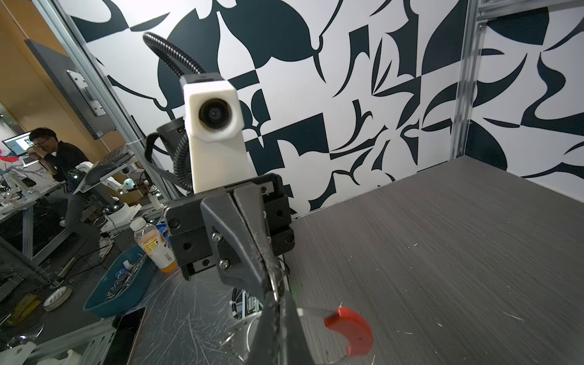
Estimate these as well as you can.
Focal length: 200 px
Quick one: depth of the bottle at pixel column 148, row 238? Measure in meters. 0.64 m
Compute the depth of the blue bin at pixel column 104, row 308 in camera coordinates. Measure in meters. 0.58 m
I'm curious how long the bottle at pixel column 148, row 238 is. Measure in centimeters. 20 cm
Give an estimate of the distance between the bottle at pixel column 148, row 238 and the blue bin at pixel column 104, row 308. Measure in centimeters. 20 cm
